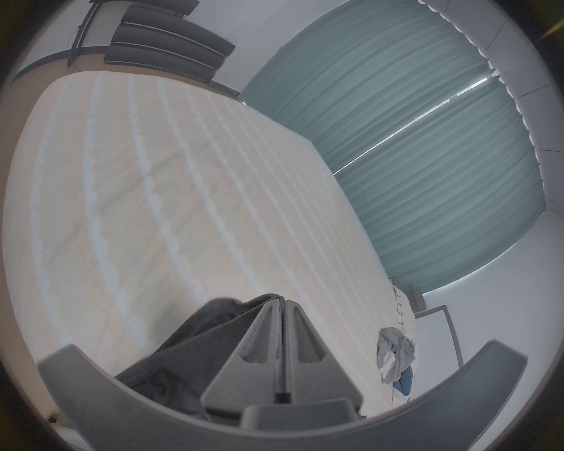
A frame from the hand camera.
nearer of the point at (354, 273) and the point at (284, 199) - the point at (284, 199)
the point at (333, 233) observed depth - 21 in
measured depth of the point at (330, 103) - 47 in
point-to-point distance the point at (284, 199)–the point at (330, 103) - 58 in
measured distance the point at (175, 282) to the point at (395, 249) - 70 in
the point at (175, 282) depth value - 6 in
